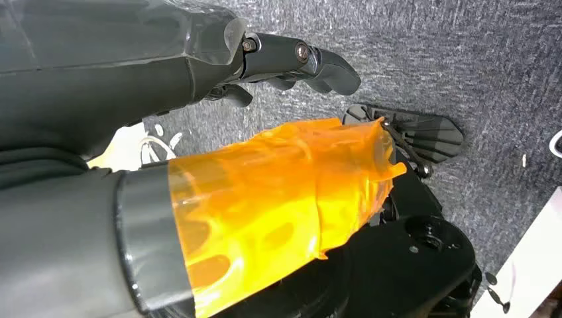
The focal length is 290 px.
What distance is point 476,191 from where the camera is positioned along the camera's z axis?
560 millimetres

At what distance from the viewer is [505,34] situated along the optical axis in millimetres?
456

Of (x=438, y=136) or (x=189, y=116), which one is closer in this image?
(x=438, y=136)

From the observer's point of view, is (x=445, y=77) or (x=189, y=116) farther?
(x=189, y=116)

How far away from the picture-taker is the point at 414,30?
52.4 centimetres

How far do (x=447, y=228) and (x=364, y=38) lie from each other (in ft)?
1.471

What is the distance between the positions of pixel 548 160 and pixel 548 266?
174 mm

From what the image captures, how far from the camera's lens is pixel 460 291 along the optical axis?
8.46 inches

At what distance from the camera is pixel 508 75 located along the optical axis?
471mm

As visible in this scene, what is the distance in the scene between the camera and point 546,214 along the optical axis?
49.1 cm

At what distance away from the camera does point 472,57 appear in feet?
1.605

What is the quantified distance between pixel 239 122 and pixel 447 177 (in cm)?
56.2

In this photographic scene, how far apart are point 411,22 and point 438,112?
0.176 metres

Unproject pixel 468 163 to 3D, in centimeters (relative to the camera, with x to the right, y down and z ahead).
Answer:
(36.2, 1.3, 55.0)

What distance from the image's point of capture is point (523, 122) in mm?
481

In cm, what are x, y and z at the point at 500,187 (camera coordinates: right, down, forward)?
(41.3, 5.7, 53.5)

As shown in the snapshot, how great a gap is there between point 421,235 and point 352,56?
0.450 metres

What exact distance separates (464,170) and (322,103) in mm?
331

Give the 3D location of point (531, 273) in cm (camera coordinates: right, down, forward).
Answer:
(41.7, 19.6, 47.4)

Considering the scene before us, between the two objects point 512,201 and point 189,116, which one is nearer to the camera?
point 512,201

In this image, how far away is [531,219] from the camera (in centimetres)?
52.6
